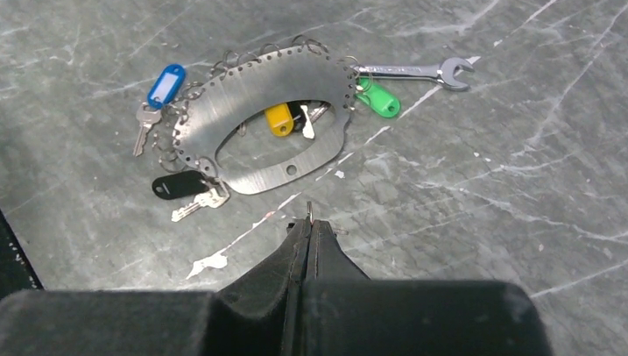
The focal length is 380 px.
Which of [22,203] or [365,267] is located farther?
[22,203]

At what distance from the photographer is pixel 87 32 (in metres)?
0.388

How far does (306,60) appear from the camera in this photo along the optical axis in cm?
35.2

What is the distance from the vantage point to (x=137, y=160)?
0.347m

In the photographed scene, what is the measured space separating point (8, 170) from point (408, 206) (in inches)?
14.21

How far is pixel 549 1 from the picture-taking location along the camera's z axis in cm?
36.7

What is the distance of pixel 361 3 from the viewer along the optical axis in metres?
0.378

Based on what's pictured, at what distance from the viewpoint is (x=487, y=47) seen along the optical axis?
1.172 feet

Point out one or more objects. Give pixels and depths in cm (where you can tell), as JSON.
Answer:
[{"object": "keys", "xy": [165, 85], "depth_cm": 36.2}, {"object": "keyring", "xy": [275, 69]}]

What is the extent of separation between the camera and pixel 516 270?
0.302 metres

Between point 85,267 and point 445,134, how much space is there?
13.01 inches

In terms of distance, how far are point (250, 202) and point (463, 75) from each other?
228 millimetres

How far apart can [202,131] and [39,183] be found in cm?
15.3

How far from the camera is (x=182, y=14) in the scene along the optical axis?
387mm

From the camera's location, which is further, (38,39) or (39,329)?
(38,39)

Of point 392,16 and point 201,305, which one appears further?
point 392,16

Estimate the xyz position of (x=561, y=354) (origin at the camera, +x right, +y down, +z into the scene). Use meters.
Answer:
(0.192, 0.137, 0.283)

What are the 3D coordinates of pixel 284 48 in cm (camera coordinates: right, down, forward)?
(-2.8, -12.5, 37.0)
